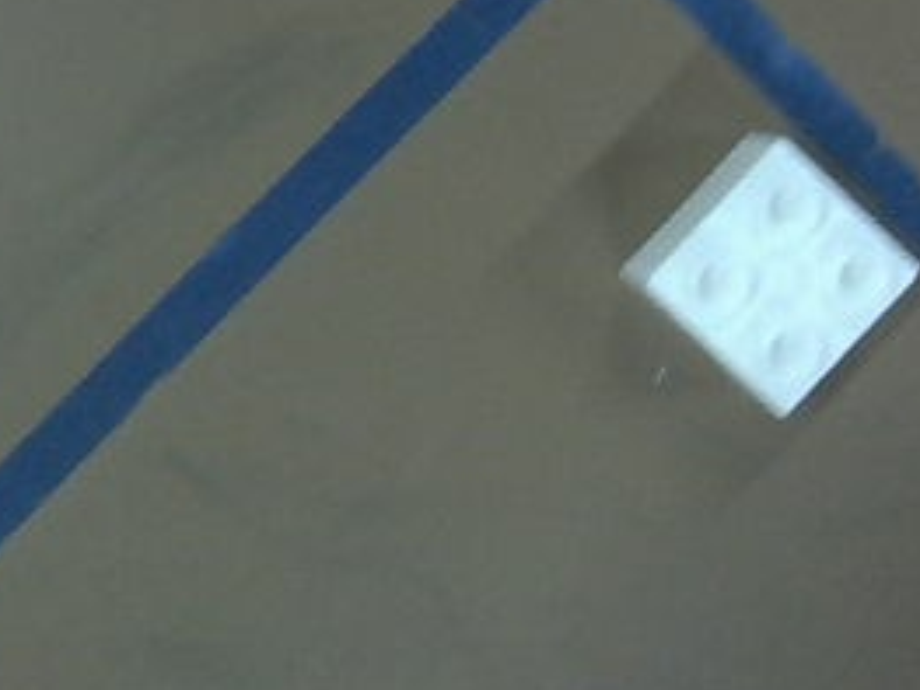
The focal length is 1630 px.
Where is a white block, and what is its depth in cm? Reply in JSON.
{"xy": [767, 267], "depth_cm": 26.1}
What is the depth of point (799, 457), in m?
0.283
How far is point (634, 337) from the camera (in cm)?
28.2
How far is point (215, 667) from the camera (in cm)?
28.3
